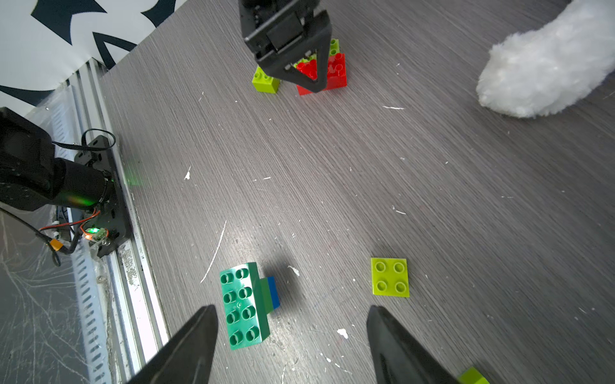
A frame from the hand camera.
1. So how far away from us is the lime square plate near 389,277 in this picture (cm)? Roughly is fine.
The camera is 20 cm from the lime square plate near 389,277.
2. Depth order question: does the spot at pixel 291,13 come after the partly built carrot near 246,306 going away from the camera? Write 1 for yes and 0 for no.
0
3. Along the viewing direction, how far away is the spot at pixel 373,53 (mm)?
That's 284 mm.
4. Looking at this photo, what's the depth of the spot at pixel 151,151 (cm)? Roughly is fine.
I'd say 36 cm.
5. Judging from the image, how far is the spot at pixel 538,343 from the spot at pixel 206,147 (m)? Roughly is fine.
Roughly 0.41 m.
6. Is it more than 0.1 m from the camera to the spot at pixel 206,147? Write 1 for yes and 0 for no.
1
